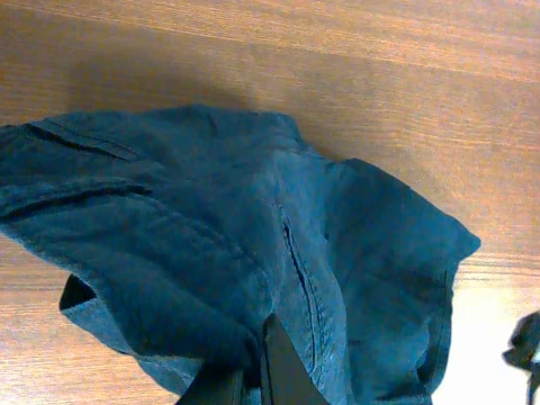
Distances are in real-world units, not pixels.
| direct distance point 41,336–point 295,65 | 38.7cm |
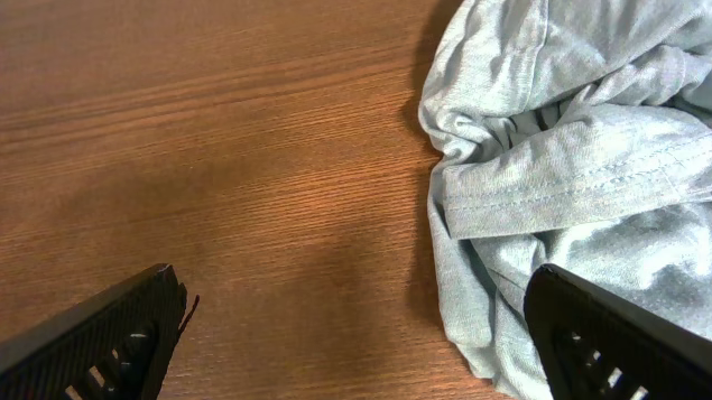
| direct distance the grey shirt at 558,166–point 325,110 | 13.8cm |
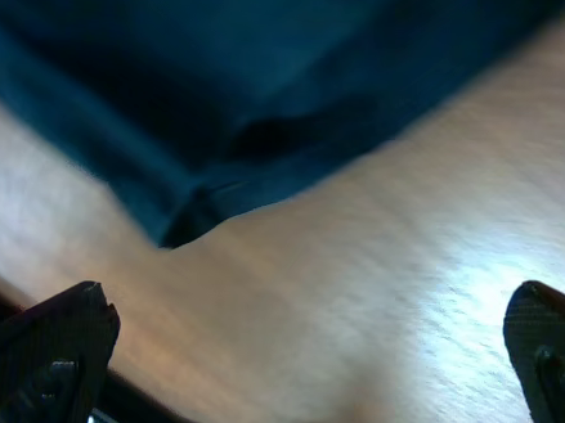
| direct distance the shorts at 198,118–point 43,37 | 7.0cm |
